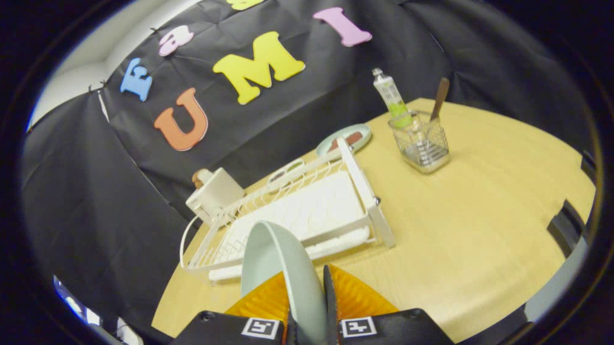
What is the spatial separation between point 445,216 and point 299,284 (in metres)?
0.23

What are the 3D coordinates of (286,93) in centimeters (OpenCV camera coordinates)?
(-8.8, -38.8, 76.9)

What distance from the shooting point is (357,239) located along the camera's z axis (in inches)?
9.87

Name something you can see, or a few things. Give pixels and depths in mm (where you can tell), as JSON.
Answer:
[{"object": "pale green plate", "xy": [276, 262]}, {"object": "clear mesh basket", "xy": [420, 144]}, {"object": "wooden table", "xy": [465, 225], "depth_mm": 183}, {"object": "brown handle", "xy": [438, 99]}, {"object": "white wire dish rack", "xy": [307, 207]}]

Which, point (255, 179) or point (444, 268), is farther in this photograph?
point (255, 179)

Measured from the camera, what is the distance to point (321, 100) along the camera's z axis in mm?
781

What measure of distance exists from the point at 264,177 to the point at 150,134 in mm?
724

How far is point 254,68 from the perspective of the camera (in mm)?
715

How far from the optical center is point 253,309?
0.08 meters

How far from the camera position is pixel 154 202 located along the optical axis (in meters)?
0.83

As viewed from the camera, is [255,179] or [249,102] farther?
[255,179]

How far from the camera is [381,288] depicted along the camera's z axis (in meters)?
0.18

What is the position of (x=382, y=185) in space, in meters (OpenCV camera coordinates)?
(0.149, 0.027, 0.366)

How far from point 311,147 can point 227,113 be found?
422 millimetres

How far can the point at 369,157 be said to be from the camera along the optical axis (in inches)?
19.39

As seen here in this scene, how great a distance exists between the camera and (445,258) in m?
0.17

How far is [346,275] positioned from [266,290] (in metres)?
0.06

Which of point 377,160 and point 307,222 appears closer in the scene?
point 307,222
